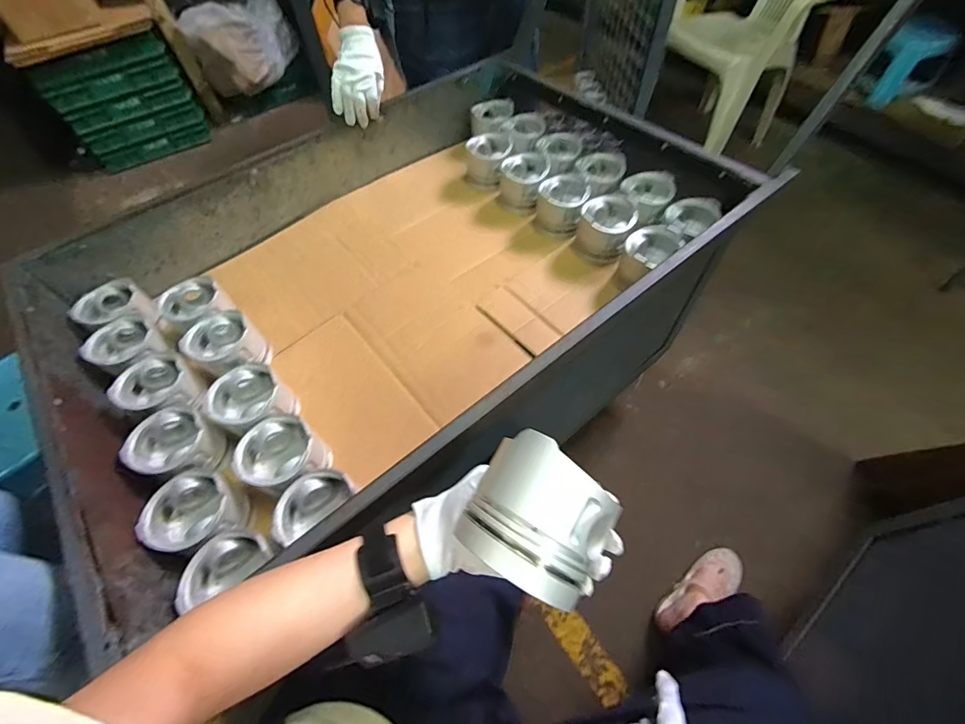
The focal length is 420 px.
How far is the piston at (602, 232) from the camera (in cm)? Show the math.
Edges: (624, 196), (584, 255)
Real span ≈ 14.2 cm
Span in the image = sqrt((624 - 584)^2 + (255 - 196)^2) = 71 px
Distance = focal length * real span / span in the image = 420 * 14.2 / 71 = 84.0 cm
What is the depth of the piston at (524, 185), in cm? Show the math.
Edges: (525, 152), (524, 211)
Real span ≈ 13.2 cm
Span in the image = sqrt((525 - 524)^2 + (211 - 152)^2) = 59 px
Distance = focal length * real span / span in the image = 420 * 13.2 / 59 = 94.0 cm
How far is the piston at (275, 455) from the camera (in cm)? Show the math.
Edges: (236, 477), (314, 434)
Real span ≈ 12.8 cm
Span in the image = sqrt((314 - 236)^2 + (477 - 434)^2) = 89 px
Distance = focal length * real span / span in the image = 420 * 12.8 / 89 = 60.4 cm
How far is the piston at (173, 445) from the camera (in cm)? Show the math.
Edges: (118, 452), (225, 435)
Real span ≈ 15.9 cm
Span in the image = sqrt((225 - 118)^2 + (452 - 435)^2) = 108 px
Distance = focal length * real span / span in the image = 420 * 15.9 / 108 = 61.8 cm
